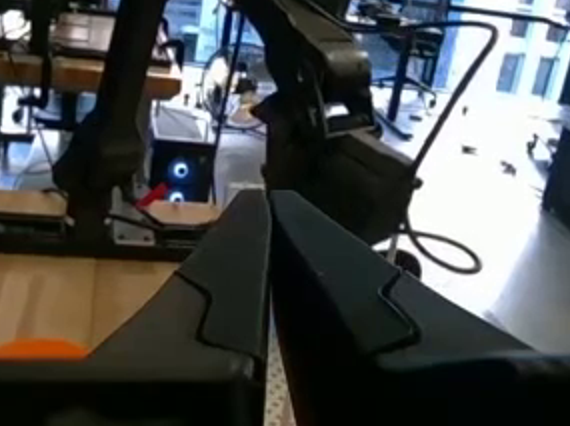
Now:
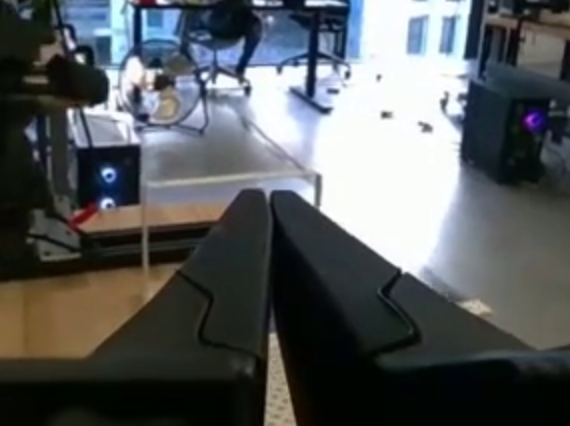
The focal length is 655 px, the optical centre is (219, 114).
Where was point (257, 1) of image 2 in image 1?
[349, 17]
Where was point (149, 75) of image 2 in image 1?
[233, 77]
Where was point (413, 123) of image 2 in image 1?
[495, 161]
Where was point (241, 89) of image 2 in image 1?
hidden
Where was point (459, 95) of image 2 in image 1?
[548, 140]
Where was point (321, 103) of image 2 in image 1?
[401, 128]
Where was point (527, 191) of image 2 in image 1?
out of view
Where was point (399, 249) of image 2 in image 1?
[464, 289]
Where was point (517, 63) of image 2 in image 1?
out of view
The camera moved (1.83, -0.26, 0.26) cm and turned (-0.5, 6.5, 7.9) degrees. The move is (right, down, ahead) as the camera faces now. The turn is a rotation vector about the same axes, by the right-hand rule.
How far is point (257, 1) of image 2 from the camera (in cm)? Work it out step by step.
In image 1: (349, 17)
Lens distortion: small
Corrected for the turn = (349, 17) rotated by (0.5, -6.5, -7.9) degrees = (259, 1)
Disparity in x = 259 − 257 = 2 px, too small to triangulate
Depth ≈ 448.7 cm
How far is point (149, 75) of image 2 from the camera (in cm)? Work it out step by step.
In image 1: (233, 77)
Lens distortion: small
Corrected for the turn = (233, 77) rotated by (0.5, -6.5, -7.9) degrees = (153, 75)
Disparity in x = 153 − 149 = 4 px, too small to triangulate
Depth ≈ 420.9 cm
